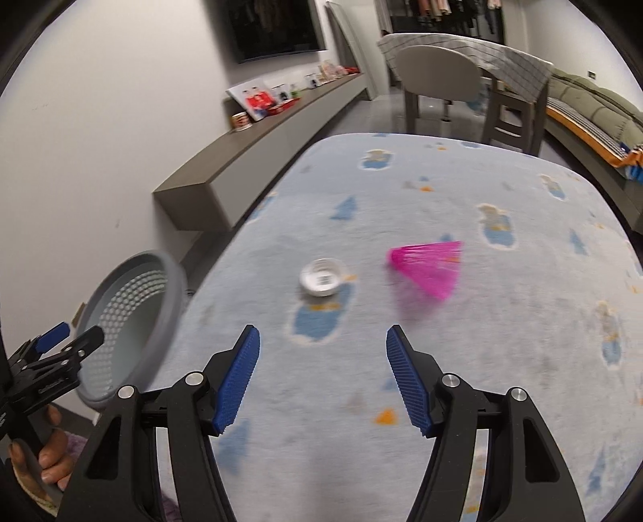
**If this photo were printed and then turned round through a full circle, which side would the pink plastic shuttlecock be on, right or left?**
Right

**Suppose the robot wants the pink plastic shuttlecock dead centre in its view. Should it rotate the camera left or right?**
Right

